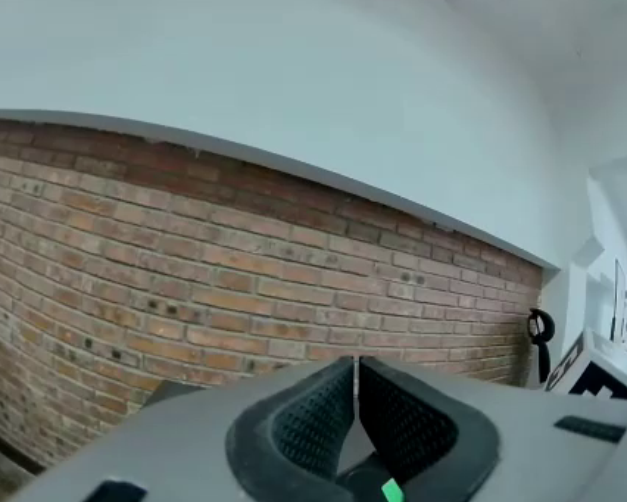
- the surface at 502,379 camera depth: 84cm
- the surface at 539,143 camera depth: 89cm
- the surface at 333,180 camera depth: 62cm
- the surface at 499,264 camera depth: 87cm
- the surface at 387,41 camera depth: 65cm
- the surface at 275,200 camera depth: 67cm
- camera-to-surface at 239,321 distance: 62cm
